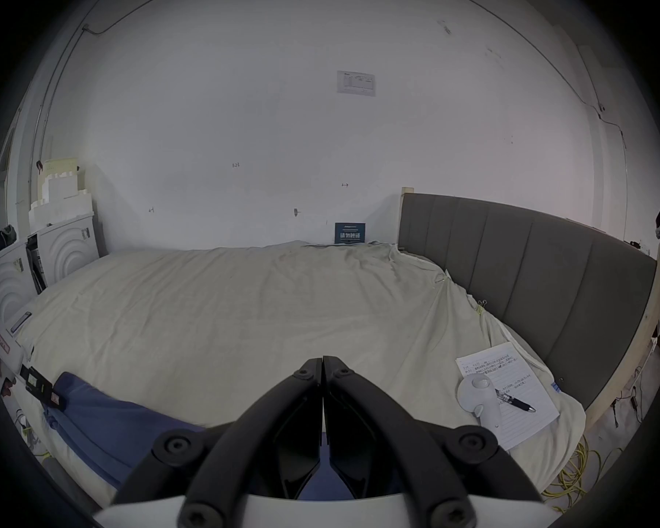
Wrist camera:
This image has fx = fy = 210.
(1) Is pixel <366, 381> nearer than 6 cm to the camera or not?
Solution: no
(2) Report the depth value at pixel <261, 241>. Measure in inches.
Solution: approx. 46 in
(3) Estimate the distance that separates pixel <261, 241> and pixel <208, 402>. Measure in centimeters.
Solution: approx. 100 cm
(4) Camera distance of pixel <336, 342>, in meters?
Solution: approx. 0.40 m
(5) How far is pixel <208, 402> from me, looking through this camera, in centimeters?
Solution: approx. 25 cm
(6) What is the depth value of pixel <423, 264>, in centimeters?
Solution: approx. 73 cm
